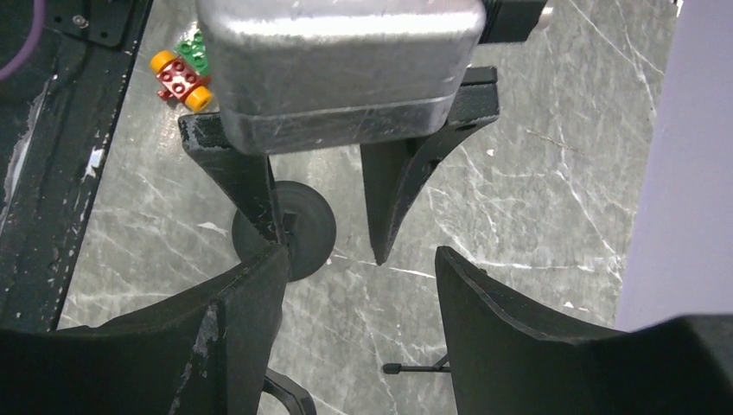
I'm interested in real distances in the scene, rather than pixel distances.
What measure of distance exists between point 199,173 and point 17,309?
0.707 ft

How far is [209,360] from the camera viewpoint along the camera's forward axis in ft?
0.271

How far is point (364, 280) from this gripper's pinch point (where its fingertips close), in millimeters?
321

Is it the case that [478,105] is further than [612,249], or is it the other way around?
[612,249]

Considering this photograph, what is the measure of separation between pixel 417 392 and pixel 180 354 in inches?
18.58

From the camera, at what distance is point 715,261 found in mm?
473

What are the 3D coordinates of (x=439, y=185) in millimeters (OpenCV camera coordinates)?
(86, -26, 488)

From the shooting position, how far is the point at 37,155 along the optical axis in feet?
1.213

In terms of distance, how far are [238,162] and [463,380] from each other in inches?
3.71

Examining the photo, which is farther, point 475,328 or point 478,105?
point 478,105

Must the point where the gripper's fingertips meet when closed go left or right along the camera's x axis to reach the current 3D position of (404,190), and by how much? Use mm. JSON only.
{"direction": "right", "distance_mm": 20}

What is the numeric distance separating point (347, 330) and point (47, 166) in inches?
14.27

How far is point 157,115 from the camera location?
400mm

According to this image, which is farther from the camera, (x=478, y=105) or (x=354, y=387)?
(x=354, y=387)

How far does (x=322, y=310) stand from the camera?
449mm

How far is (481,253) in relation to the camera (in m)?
0.505

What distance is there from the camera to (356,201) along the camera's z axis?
0.458 m

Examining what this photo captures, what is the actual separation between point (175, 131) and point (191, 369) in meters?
0.392

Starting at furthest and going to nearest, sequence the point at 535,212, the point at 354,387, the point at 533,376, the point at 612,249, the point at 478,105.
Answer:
1. the point at 612,249
2. the point at 535,212
3. the point at 354,387
4. the point at 478,105
5. the point at 533,376

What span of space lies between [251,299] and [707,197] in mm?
623

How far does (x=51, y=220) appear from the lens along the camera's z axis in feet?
1.226

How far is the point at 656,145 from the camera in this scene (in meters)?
0.581

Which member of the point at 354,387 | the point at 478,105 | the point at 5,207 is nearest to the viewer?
the point at 478,105

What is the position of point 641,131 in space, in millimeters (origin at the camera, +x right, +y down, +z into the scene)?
(417, -115, 577)

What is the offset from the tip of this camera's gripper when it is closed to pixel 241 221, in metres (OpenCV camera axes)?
(-0.141, -0.001, 0.268)

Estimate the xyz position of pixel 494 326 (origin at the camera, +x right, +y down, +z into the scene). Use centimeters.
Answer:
(2.5, 2.4, 7.6)

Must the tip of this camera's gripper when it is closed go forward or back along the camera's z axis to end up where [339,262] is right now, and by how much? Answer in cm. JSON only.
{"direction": "forward", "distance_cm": 30.4}
